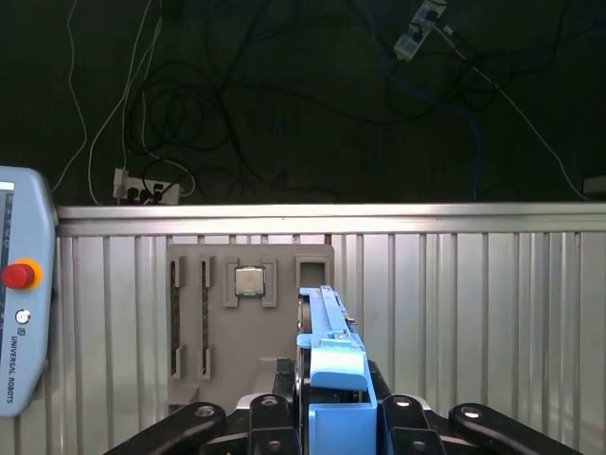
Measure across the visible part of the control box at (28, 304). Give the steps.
Actual size ≈ 27.8 cm
Endpoints: (28, 170), (28, 404)
Size in pixels = 404 - 170 = 234 px
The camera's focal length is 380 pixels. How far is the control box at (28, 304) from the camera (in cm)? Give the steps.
Distance from the camera = focal length * actual size / size in pixels = 380 * 27.8 / 234 = 45.1 cm
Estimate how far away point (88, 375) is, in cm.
47.0
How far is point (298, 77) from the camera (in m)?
1.280
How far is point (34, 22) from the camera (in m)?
1.280
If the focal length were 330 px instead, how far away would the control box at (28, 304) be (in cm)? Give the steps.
Distance from the camera = focal length * actual size / size in pixels = 330 * 27.8 / 234 = 39.2 cm
